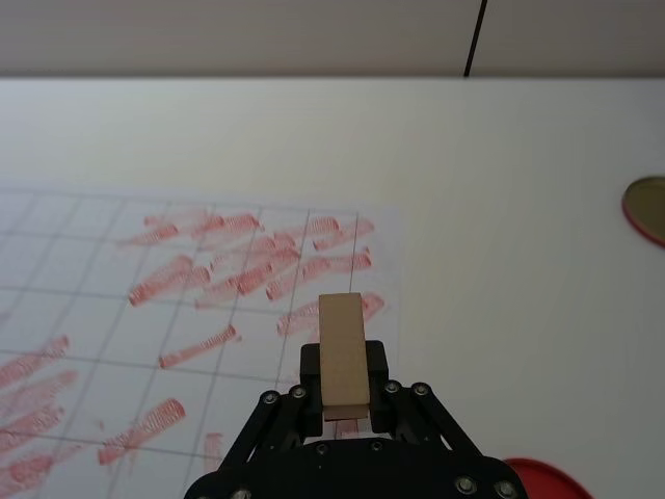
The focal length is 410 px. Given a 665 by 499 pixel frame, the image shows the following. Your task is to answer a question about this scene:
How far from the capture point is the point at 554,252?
26.0 centimetres

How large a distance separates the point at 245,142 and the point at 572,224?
24.3 centimetres

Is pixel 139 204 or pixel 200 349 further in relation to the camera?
pixel 139 204

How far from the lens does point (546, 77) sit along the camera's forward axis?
1.232 feet

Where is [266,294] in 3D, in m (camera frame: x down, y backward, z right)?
(0.027, -0.244, -0.038)

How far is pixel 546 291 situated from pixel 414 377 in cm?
10.0

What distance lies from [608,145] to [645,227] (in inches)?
3.23

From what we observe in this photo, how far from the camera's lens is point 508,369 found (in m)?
0.22

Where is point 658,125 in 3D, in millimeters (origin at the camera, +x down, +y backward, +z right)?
(-100, -327, 265)

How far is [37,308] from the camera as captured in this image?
239mm

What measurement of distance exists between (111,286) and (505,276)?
241mm

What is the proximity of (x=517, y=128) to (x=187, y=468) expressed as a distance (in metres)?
0.33

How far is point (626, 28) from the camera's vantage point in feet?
1.11

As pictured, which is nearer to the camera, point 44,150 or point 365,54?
point 44,150

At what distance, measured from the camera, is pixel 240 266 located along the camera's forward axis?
0.26 metres

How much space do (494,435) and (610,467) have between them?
0.174 feet

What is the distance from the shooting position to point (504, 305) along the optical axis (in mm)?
240

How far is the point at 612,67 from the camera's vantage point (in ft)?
1.20

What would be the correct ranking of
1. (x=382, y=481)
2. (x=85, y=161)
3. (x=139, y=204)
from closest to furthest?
(x=382, y=481), (x=139, y=204), (x=85, y=161)

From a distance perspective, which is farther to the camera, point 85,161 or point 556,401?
point 85,161

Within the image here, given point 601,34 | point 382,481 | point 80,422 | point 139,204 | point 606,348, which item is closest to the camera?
point 382,481

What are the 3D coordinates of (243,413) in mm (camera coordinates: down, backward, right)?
(82, -205, -43)

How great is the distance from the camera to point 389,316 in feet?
0.77
